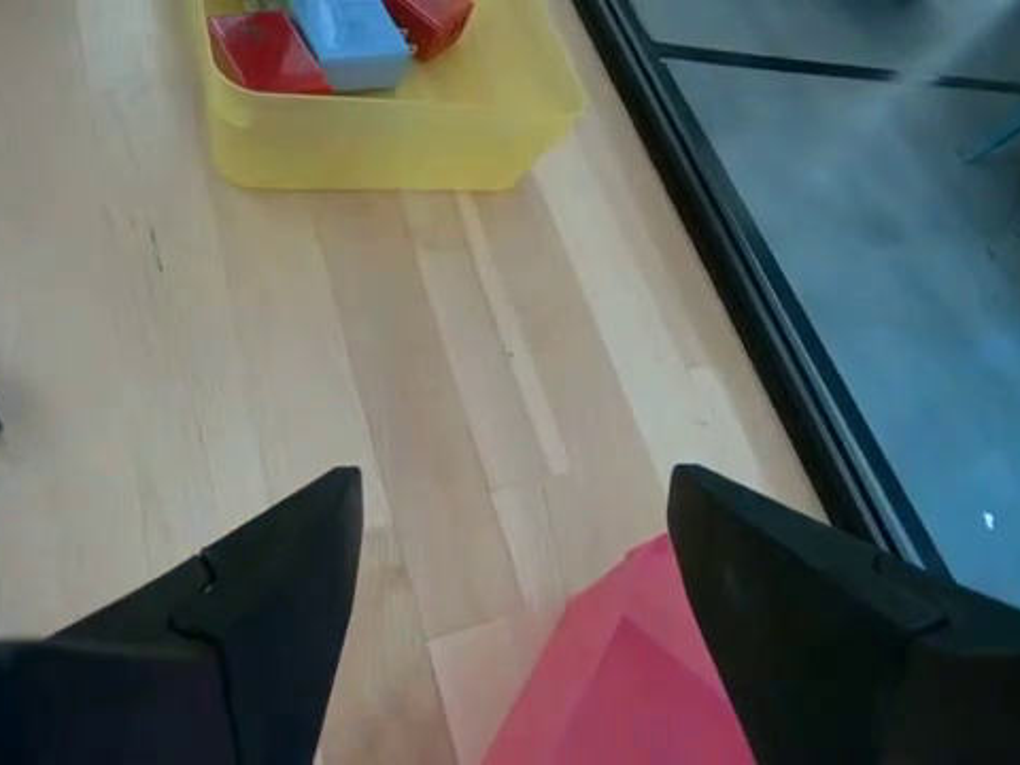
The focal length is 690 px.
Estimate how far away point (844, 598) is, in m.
0.066
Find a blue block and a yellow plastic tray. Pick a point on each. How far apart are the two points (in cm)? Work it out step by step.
Blue block: pixel (351, 35), depth ≈ 36.7 cm
Yellow plastic tray: pixel (460, 130), depth ≈ 33.5 cm
Gap in the image plane ≈ 8.6 cm
Depth gap = 36.7 - 33.5 = 3.2 cm
Distance = √(gap in the image plane² + depth gap²) = √(8.6² + 3.2²) = 9.2 cm
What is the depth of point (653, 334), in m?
0.390
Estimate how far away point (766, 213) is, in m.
1.972
